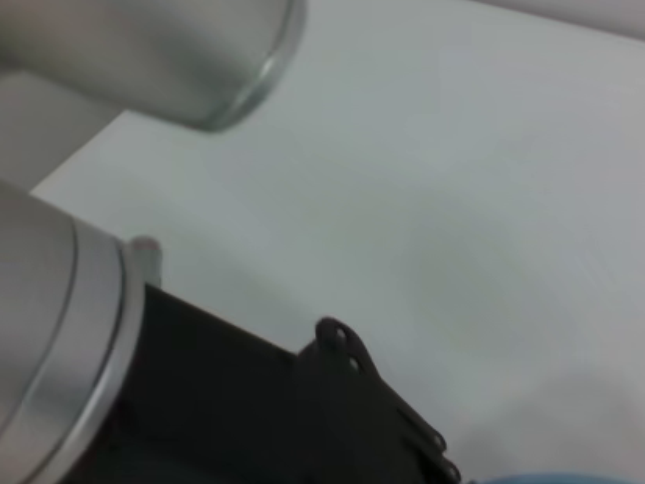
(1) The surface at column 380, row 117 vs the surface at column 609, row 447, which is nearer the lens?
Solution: The surface at column 609, row 447
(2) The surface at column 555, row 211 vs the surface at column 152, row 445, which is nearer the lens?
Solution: The surface at column 152, row 445
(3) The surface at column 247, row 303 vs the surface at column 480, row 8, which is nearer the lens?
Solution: The surface at column 247, row 303
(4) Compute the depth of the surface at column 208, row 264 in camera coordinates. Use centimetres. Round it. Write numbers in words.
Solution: Fifty-three centimetres
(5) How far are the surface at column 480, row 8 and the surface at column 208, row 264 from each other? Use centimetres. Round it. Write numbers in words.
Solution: Twenty-three centimetres
